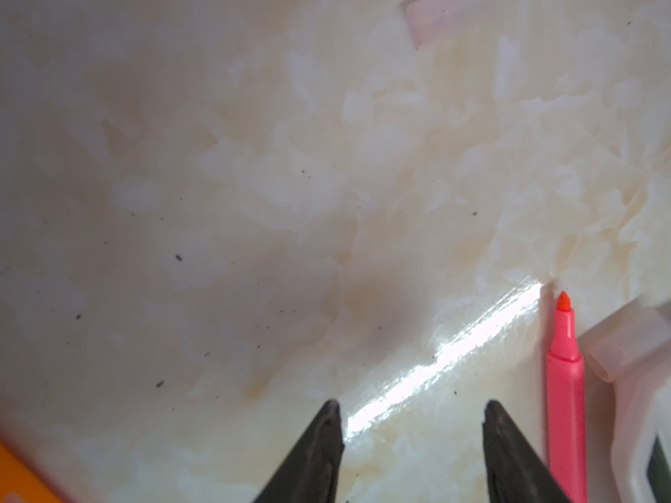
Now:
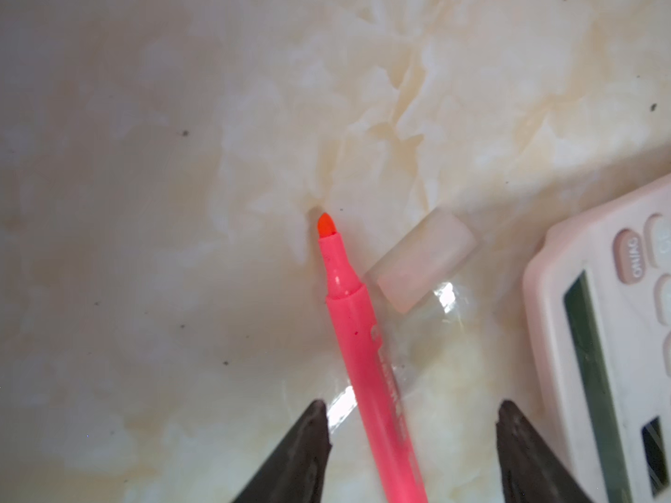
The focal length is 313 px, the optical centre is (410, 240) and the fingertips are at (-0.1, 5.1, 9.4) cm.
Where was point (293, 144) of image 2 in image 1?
[545, 233]
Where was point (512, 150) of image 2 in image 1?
out of view
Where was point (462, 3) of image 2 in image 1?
out of view
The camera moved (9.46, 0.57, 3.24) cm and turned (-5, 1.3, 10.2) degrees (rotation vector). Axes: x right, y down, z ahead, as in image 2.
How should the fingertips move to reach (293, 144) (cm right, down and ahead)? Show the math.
In image 1: (545, 233)
Lens distortion: small
With the camera's turn undone = (545, 233) rotated by (5, -1.3, -10.2) degrees = (532, 183)
Disparity in x = 532 - 293 = 239 px
Pixels from centre = 532 - 410 = 122 px
Depth = (focal length × move right - pixels from centre × move ahead) / disparity = (313 × 9.46 - 122 × 3.24) / 239 = (2960.98 - 395.28) / 239 = 2565.7 / 239 = 10.7 cm
Right of the camera ≈ -4.0 cm
Down from the camera ≈ -3.1 cm
Offset = (right, down, depth) - fingertips = (-4.0, -3.1, 10.7) - (-0.1, 5.1, 9.4) = (-3.9, -8.2, 1.3) cm
Would closing now pinch that exact spot? no
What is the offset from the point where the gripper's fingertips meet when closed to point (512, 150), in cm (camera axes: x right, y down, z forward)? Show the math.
In image 1: out of view, so can't triangulate
Depth ≈ 12.0 cm
Right of the camera ≈ 3.9 cm
Down from the camera ≈ -3.2 cm
Offset = (right, down, depth) - fingertips = (3.9, -3.2, 12.0) - (-0.1, 5.1, 9.4) = (4.0, -8.3, 2.6) cm
Would closing now pinch that exact spot? no
